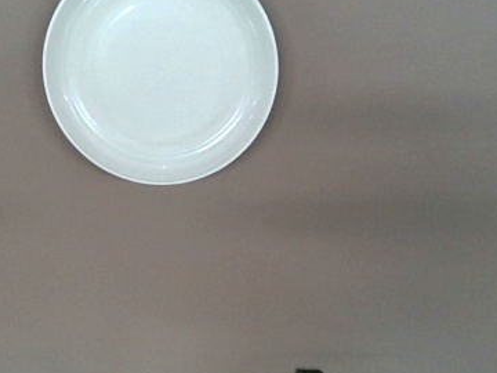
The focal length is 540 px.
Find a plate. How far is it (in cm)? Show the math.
Pixel: (160, 58)
Edge pixels: (43, 66), (278, 66)
Apparent size = 278 - 43 = 235 px
Physical size ≈ 19.7 cm
Depth = focal length * physical size / apparent size = 540 * 19.7 / 235 = 45.3 cm
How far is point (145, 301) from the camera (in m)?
0.556
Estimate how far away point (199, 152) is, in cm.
48.8
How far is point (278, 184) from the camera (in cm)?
50.8
